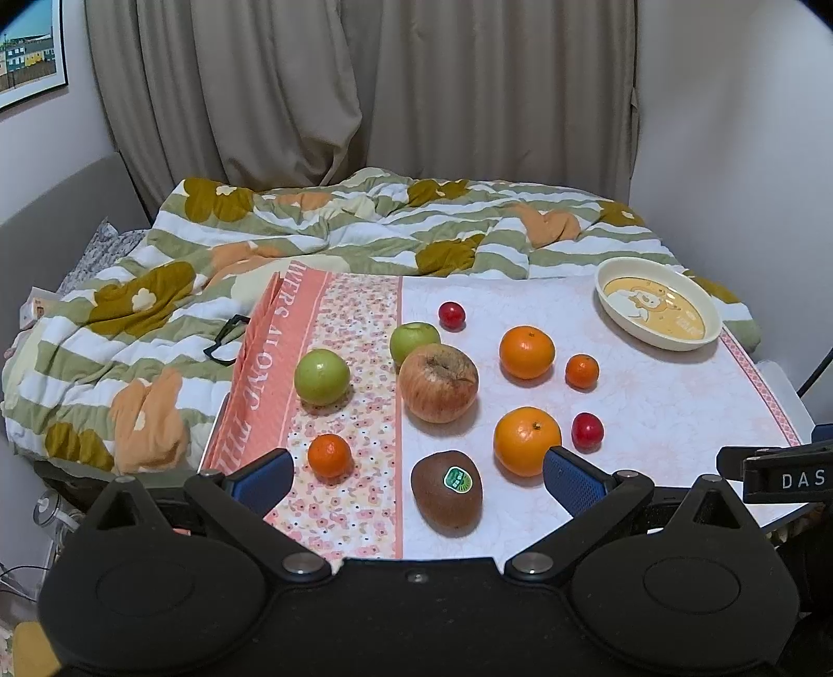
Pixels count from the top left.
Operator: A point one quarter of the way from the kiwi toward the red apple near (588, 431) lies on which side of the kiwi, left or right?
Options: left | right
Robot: right
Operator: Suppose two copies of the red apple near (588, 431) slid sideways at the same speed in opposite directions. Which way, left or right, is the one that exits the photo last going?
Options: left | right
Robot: left
